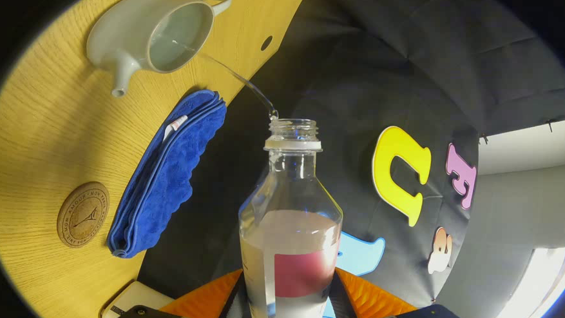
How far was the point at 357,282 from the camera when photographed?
95 mm

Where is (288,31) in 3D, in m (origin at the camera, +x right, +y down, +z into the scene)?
(0.015, -0.467, 0.542)

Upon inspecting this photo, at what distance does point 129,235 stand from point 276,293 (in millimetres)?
228

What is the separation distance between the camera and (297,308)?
86 mm

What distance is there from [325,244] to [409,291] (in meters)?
0.849

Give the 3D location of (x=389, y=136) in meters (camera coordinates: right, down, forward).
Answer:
(0.345, -0.092, 0.605)

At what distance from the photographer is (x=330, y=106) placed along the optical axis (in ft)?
1.968

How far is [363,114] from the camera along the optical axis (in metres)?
0.606

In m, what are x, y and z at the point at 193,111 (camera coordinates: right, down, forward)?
(-0.137, -0.086, 0.293)

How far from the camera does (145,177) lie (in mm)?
236

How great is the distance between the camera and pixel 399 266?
54.5cm

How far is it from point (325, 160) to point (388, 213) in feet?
0.934

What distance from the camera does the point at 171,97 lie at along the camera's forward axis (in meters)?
0.236

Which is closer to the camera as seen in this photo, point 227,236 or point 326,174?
point 227,236

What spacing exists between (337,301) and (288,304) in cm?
3.0

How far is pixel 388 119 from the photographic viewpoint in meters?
0.613

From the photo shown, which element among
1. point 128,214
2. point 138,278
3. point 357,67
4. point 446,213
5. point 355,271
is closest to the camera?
point 128,214

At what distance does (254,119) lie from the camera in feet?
1.753

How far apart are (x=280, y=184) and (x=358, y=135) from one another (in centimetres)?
56.1

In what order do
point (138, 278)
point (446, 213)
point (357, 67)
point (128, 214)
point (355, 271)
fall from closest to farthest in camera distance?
point (128, 214) < point (138, 278) < point (355, 271) < point (357, 67) < point (446, 213)

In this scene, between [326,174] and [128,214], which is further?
[326,174]

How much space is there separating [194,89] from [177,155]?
12.0 centimetres

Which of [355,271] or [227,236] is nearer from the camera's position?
[227,236]
